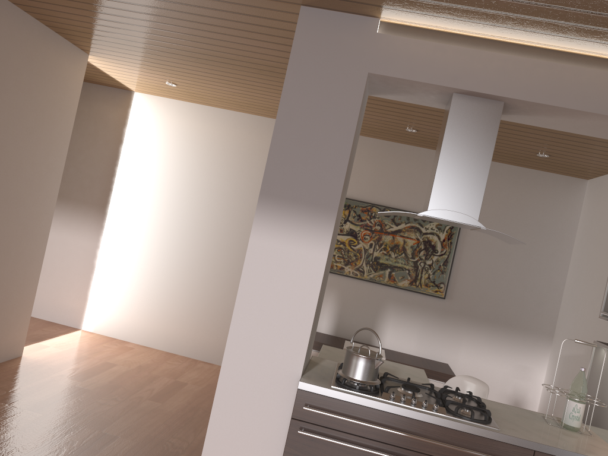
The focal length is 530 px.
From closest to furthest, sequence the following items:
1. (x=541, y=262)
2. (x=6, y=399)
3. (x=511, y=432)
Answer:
(x=511, y=432) → (x=6, y=399) → (x=541, y=262)

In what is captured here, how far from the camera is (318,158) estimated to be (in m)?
2.59

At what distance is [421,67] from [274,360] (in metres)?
1.59

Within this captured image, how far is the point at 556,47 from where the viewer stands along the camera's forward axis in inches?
97.3

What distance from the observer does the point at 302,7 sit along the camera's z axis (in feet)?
8.62

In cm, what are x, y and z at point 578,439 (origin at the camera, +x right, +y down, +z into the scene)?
(133, 103, 256)

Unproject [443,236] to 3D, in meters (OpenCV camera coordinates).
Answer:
(1.42, 0.09, 5.36)

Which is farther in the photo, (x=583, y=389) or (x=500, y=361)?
(x=500, y=361)

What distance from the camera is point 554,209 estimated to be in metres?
5.25

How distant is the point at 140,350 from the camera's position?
218 inches

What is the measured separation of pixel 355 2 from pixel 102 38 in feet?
7.80

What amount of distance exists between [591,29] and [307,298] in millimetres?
1721

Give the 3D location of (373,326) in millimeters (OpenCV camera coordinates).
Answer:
(720, 1020, 5432)

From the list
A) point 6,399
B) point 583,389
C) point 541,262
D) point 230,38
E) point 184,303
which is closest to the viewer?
point 583,389

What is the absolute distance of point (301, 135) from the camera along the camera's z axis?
8.56ft

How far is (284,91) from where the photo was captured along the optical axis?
2625 mm

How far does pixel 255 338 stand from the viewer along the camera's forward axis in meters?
2.60

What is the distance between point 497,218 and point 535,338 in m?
1.25

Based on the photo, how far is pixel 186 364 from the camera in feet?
17.7

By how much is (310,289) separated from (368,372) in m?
0.49

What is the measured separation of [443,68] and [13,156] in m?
3.20

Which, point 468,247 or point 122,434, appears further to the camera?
point 468,247

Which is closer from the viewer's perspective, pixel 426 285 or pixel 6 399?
pixel 6 399
